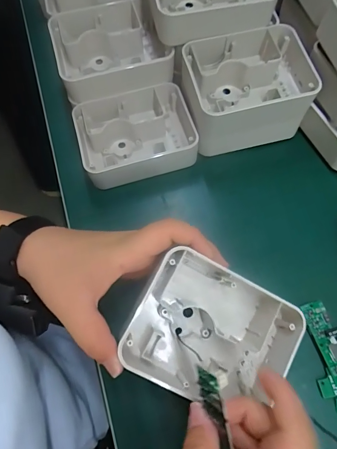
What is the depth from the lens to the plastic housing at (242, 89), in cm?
38.0
